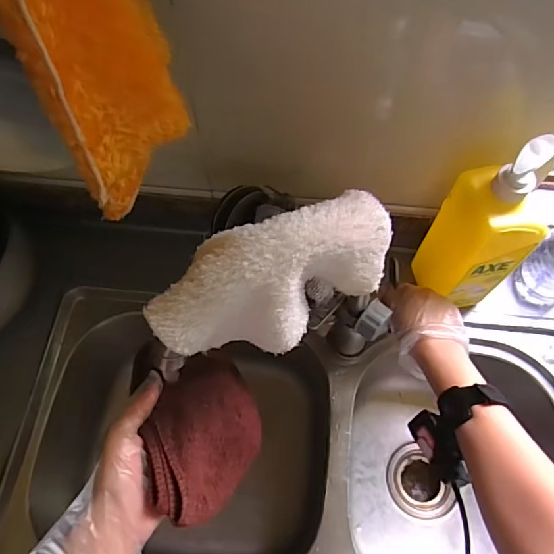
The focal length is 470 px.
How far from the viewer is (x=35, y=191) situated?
0.62 m

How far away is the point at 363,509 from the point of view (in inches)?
28.23

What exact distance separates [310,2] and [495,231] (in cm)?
32.0

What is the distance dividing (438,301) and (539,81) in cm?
26.4

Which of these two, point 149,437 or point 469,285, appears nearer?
point 149,437

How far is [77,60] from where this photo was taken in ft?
0.88

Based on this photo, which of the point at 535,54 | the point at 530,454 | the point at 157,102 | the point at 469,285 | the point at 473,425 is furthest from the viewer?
the point at 469,285

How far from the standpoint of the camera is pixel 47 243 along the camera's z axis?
646 millimetres

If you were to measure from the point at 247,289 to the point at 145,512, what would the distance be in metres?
0.20

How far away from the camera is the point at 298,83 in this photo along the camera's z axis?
557 mm

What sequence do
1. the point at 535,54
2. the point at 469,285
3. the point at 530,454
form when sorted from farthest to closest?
1. the point at 469,285
2. the point at 535,54
3. the point at 530,454

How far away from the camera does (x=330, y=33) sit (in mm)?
547

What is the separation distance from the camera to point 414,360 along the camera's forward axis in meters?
0.50

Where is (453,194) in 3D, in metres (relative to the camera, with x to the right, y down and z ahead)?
(0.194, -0.091, 0.519)

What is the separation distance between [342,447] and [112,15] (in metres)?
0.52

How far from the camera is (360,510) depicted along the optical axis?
2.350ft

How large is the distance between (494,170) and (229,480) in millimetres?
398

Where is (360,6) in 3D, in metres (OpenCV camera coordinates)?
(0.096, -0.311, 0.541)

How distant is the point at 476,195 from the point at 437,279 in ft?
0.45

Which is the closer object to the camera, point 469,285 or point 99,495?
point 99,495

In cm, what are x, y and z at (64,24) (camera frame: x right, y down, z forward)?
(-11.4, -13.6, 25.2)

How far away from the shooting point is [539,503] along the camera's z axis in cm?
32.6
